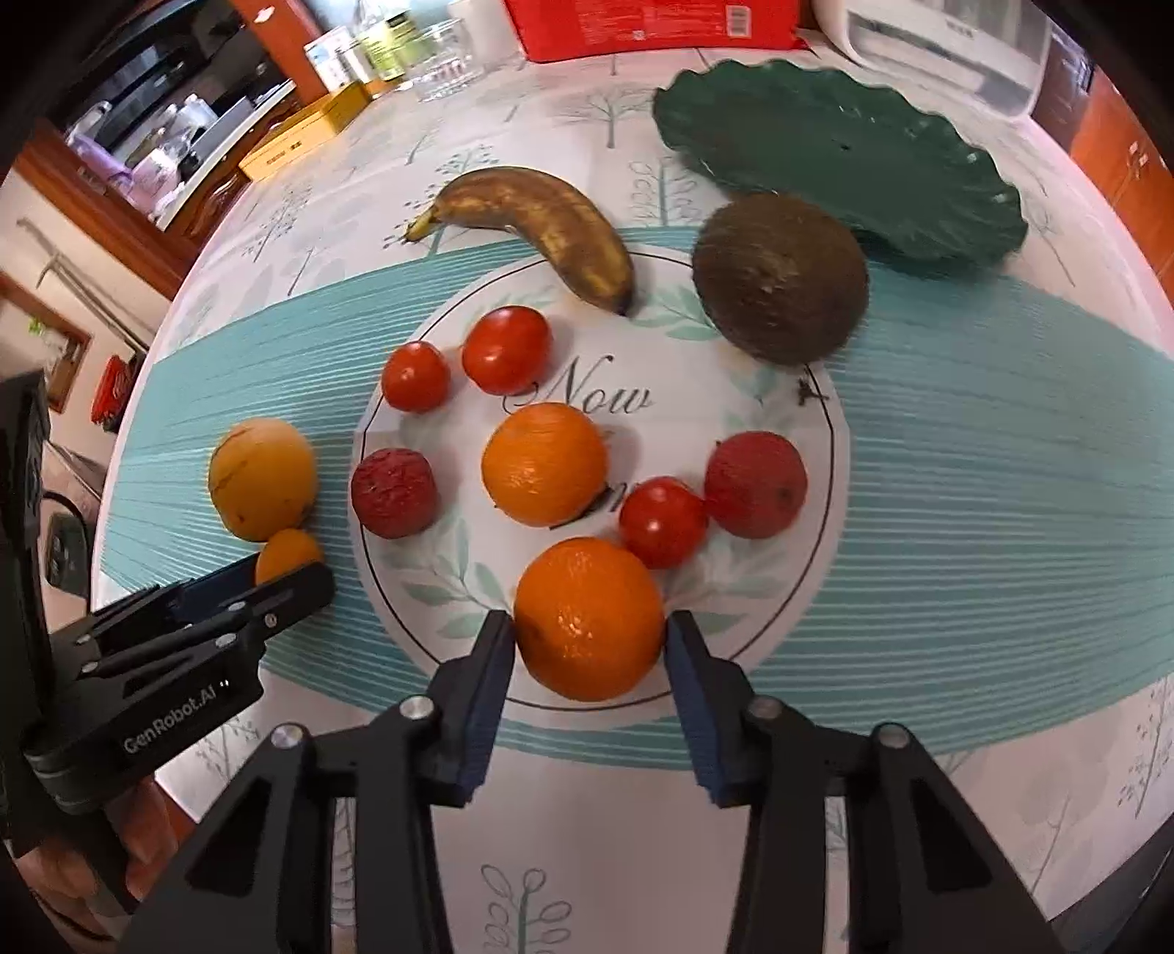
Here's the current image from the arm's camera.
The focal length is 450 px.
Measured from the camera, the farther of the brown banana and the bigger orange is the brown banana.
When the white plate and the avocado are compared by distance to the camera, the closer is the avocado.
The Euclidean distance from the bigger orange at (590, 618) to the white plate at (734, 410) measures 9.6 centimeters.
